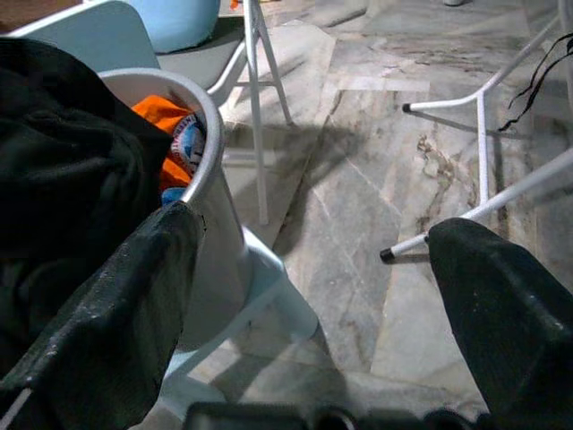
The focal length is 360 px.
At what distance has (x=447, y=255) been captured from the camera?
9.2 cm

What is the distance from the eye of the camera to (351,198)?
1.006 metres

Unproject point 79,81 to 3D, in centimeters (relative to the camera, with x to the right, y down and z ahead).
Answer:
(-19.4, -12.3, 33.8)

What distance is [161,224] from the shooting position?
0.265ft

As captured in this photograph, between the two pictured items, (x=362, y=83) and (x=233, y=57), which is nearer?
(x=233, y=57)

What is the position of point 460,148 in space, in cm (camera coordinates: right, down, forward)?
(50.1, -18.8, 104.4)

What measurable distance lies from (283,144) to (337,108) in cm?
23.1

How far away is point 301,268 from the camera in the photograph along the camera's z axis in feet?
2.992

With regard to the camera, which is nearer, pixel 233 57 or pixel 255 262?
pixel 255 262

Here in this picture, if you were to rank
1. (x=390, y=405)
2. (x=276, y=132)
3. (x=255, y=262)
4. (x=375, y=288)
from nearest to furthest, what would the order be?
(x=255, y=262) → (x=390, y=405) → (x=375, y=288) → (x=276, y=132)

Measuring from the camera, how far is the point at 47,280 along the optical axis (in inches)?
9.89

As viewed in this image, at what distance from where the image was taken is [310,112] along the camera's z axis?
122.6 cm

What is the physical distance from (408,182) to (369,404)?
573 mm

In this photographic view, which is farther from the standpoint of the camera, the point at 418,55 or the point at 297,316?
the point at 418,55

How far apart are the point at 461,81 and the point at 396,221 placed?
603 millimetres

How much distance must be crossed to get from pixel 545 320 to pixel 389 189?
977 millimetres

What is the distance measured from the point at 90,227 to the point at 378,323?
0.688 meters

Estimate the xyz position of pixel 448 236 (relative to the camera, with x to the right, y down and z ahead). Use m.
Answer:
(0.041, 0.006, 0.091)

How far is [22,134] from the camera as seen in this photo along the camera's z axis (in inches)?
9.86

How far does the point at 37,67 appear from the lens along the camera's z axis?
1.012ft

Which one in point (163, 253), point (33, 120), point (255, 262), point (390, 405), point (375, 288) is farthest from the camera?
point (375, 288)

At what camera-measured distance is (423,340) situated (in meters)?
0.774

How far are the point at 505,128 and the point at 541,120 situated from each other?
0.103 m
